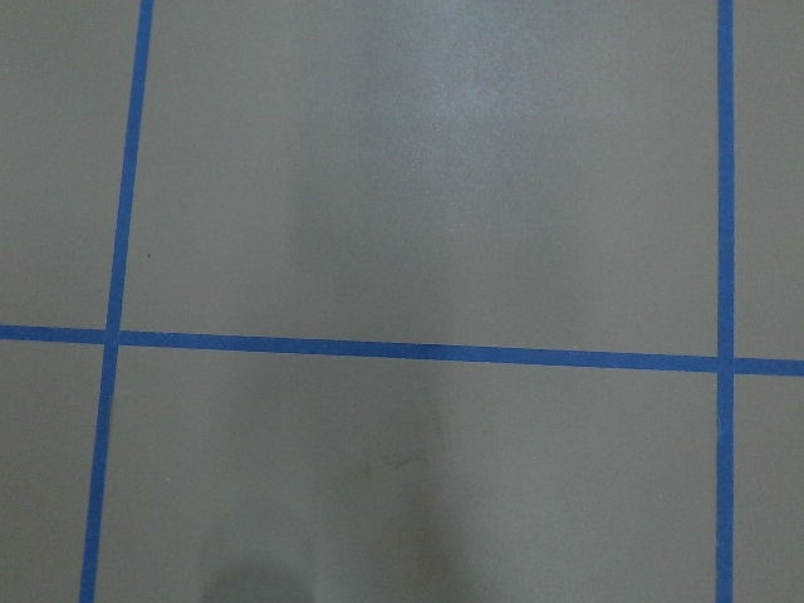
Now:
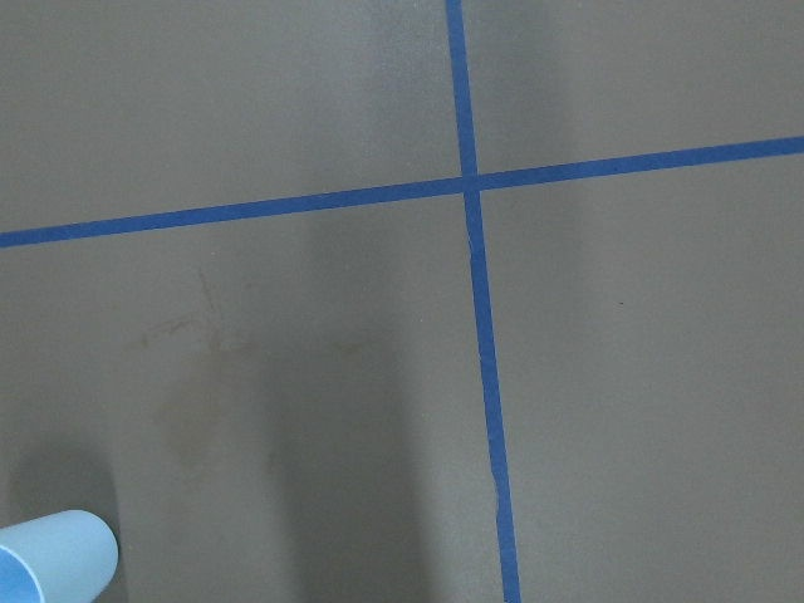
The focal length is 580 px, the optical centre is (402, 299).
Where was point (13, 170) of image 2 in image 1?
[252, 274]
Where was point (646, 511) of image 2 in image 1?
out of view
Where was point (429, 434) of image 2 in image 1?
out of view
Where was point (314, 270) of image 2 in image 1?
[555, 427]
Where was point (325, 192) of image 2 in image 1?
[576, 350]
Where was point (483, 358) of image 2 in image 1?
[719, 544]
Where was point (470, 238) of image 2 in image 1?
[720, 419]
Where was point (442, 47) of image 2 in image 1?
[711, 225]
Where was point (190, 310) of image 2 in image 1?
[420, 447]
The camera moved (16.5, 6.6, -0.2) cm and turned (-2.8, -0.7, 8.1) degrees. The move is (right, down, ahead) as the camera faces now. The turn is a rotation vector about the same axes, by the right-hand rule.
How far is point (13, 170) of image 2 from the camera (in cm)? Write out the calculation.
Same point in image 1: (252, 274)
Lens distortion: small
With the camera's turn undone = (252, 274) rotated by (2.8, 0.7, -8.1) degrees = (255, 267)
Shift in x = 255 − 13 = 242 px
Pixels from centre = 255 − 402 = -147 px
Depth = (focal length × move right − pixels from centre × move ahead) / shift = (580 × 16.5 − (-147) × (-0.2)) / 242 = (9570 − 29.4) / 242 = 9540.6 / 242 = 39.4 cm
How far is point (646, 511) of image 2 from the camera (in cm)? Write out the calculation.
Same point in image 1: out of view, so can't triangulate
Estimated depth ≈ 34.6 cm
